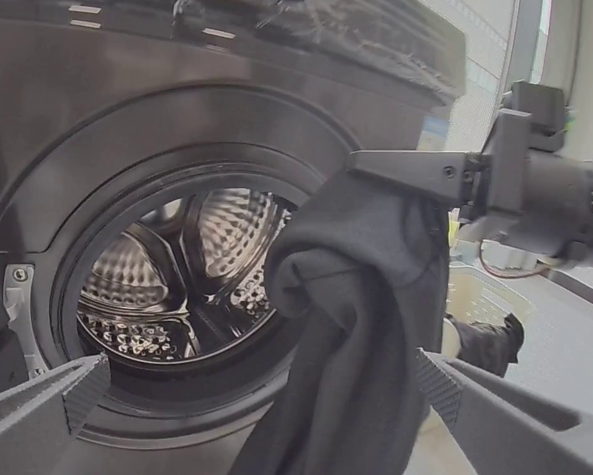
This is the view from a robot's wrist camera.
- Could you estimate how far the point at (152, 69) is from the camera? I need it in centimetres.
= 20.0
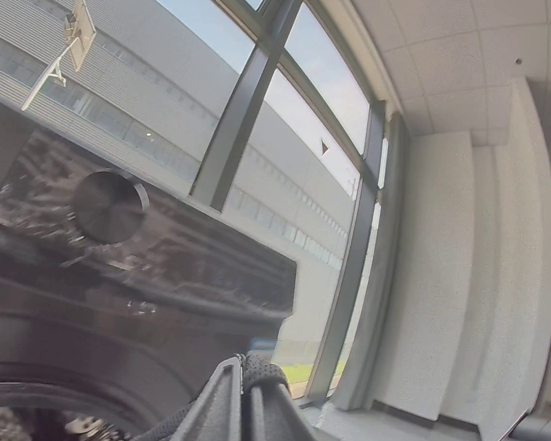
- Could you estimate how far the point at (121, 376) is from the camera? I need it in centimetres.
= 19.5
